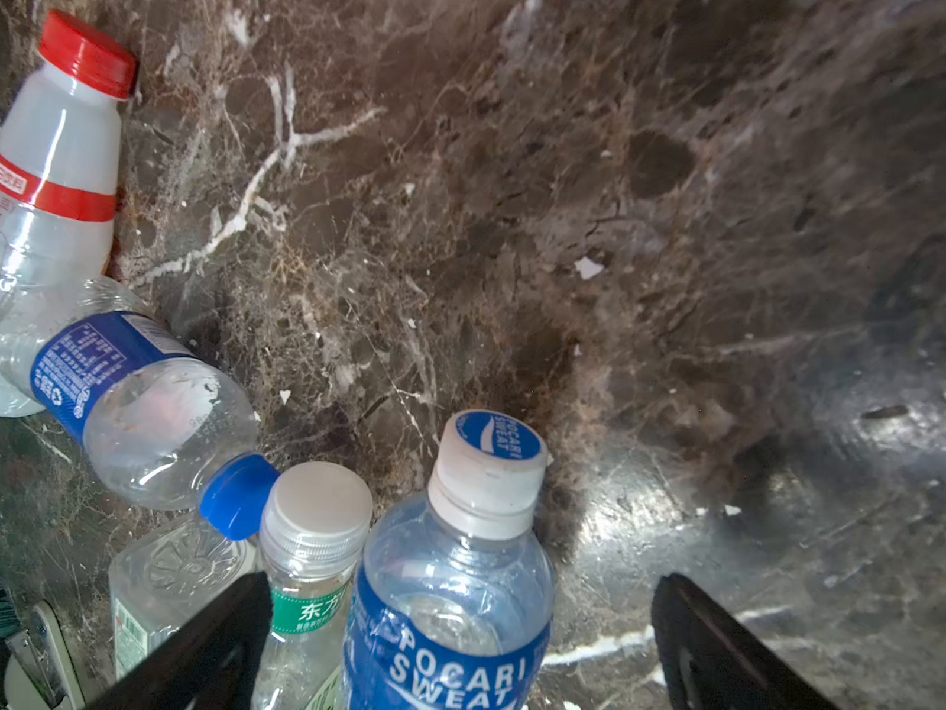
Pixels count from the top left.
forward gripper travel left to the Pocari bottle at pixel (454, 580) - 9 mm
